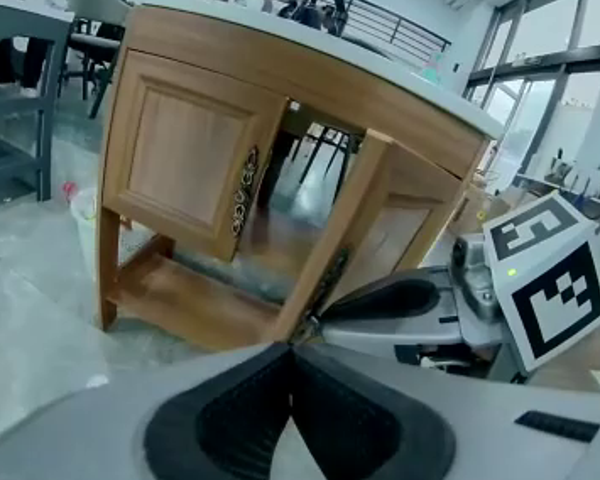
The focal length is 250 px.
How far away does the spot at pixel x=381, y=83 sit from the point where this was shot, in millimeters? 295 millimeters
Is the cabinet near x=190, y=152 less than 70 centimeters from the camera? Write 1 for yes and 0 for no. 1
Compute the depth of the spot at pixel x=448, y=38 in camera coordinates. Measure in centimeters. 443.7 centimeters
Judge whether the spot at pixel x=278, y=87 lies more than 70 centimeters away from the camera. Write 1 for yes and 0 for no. 0
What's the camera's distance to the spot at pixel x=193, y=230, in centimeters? 40.7 centimeters
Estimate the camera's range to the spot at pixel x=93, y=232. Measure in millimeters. 553 millimeters
